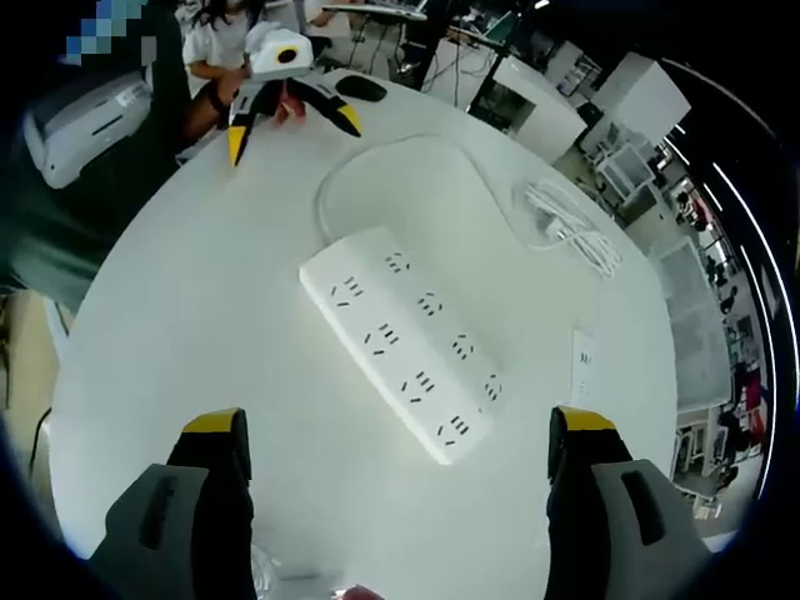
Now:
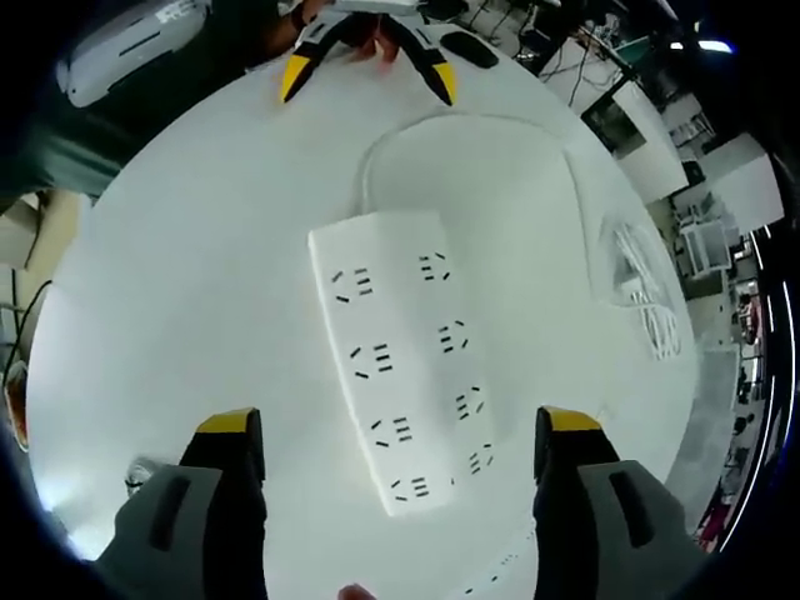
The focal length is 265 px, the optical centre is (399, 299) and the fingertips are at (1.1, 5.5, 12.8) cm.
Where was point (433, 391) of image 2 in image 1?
[433, 345]
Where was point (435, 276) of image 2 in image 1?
[401, 268]
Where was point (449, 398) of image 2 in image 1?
[447, 347]
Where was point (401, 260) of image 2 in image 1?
[374, 264]
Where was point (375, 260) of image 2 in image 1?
[356, 270]
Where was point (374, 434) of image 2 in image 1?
[405, 394]
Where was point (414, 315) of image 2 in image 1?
[397, 298]
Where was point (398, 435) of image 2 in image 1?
[423, 388]
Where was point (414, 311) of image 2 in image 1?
[396, 296]
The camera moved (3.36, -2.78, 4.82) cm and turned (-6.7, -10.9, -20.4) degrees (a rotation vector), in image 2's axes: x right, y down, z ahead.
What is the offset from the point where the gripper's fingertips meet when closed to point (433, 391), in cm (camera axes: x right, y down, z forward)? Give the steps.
In image 1: (433, 345)
Lens distortion: small
With the camera's turn undone = (433, 345) rotated by (6.7, 10.9, 20.4) degrees = (471, 333)
Shift in y = 333 - 391 = -58 px
Pixels from centre = 333 - 299 = 34 px
Depth = (focal length * move down - pixels from centre * move ahead) / shift = (265 * (-2.78) - 34 * 4.82) / (-58) = (-736.7 - 163.88) / (-58) = -900.58 / (-58) = 15.5 cm
Right of the camera: about 2.1 cm
Down from the camera: about 5.7 cm
From the fingertips = (right, down, depth) - fingertips = (2.1, 5.7, 15.5) - (1.1, 5.5, 12.8) = (1.0, 0.2, 2.7) cm
Between the fingers? no
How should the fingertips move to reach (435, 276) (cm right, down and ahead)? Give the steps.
In image 1: (401, 268)
Lens distortion: small
With the camera's turn undone = (401, 268) rotated by (6.7, 10.9, 20.4) degrees = (469, 247)
Shift in x = 469 - 435 = 34 px
Pixels from centre = 469 - 399 = 70 px
Depth = (focal length * move right - pixels from centre * move ahead) / shift = (265 * 3.36 - 70 * 4.82) / 34 = (890.4 - 337.4) / 34 = 553 / 34 = 16.3 cm
Right of the camera = (x - centre x) * depth / focal length = (435 - 399) * 16.3 / 265 = 2.2 cm
Down from the camera = (y - centre y) * depth / focal length = (276 - 299) * 16.3 / 265 = -1.4 cm
From the fingertips = (right, down, depth) - fingertips = (2.2, -1.4, 16.3) - (1.1, 5.5, 12.8) = (1.1, -6.9, 3.5) cm
Between the fingers? no
